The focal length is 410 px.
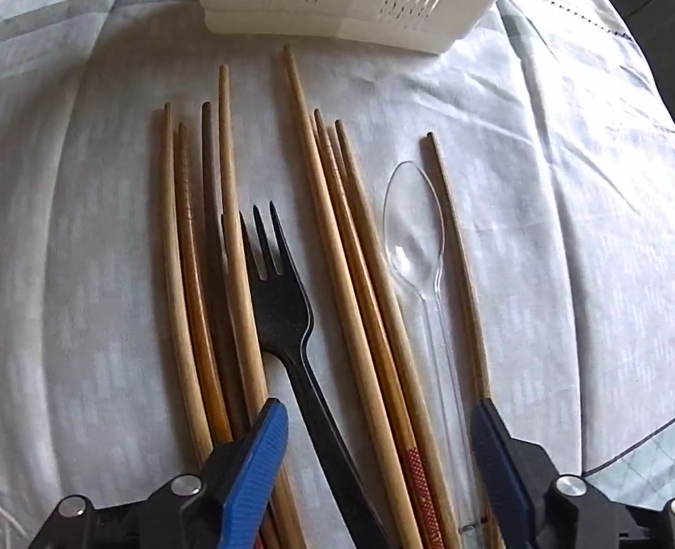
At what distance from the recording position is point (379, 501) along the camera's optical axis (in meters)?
0.14

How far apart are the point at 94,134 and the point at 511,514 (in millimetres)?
197

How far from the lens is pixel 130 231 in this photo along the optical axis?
0.463ft

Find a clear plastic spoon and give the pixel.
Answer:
(414, 246)

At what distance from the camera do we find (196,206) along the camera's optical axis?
149mm

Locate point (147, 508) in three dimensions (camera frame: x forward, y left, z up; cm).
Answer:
(6.4, 3.9, -4.5)

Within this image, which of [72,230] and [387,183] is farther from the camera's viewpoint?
[387,183]

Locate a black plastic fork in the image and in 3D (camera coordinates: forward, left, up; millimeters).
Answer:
[310,383], at (142, 10, -39)

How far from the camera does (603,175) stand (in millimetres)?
210

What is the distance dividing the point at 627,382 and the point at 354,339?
0.546 ft

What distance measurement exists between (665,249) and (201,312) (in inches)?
11.51

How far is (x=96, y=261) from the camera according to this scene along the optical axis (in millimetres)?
135

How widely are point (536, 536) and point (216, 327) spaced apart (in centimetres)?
12.0

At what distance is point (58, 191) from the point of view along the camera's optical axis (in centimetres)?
13.7

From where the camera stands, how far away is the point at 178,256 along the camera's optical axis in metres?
0.14

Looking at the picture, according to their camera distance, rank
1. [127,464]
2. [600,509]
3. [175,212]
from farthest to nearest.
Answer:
[175,212], [127,464], [600,509]

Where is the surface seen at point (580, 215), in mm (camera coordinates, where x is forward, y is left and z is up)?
(196, -134, 36)

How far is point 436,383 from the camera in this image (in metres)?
0.15

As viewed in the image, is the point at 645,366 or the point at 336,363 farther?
the point at 645,366
